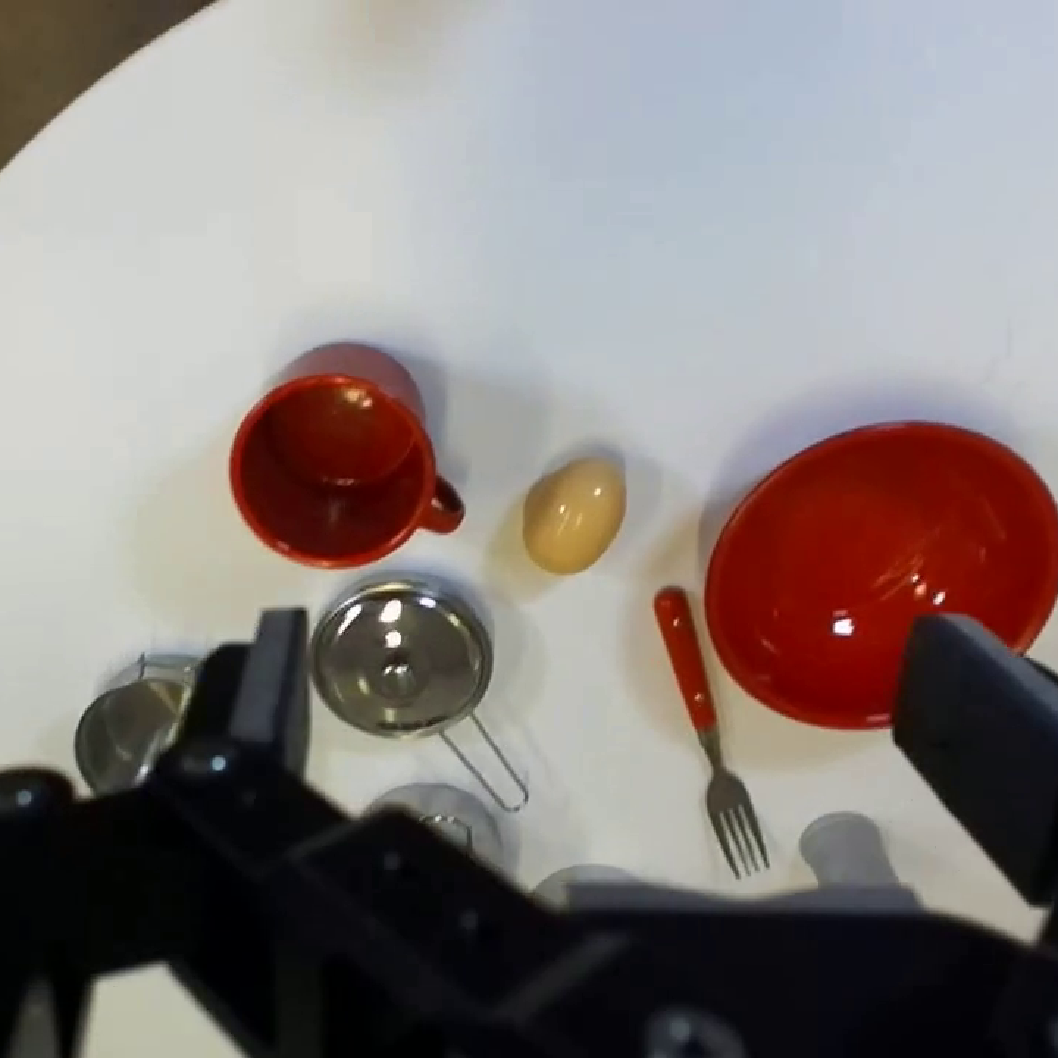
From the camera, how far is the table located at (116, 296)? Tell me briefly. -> Looks like 536 mm.
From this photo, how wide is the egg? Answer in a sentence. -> It's about 52 mm across.
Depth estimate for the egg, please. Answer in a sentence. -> It's roughly 527 mm from the lens.
